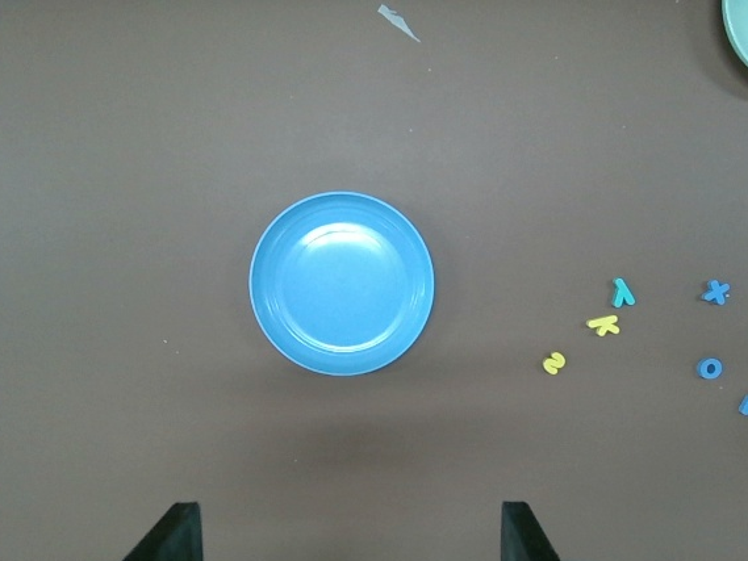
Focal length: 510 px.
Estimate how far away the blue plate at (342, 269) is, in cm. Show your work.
Real size ~ 19.6 cm
Edges: (341, 192), (341, 375)
Size in pixels = 375 - 192 = 183 px
Depth = focal length * real size / size in pixels = 510 * 19.6 / 183 = 54.6 cm
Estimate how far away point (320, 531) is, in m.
0.604
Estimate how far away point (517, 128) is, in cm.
54.9
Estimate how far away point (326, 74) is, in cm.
53.8
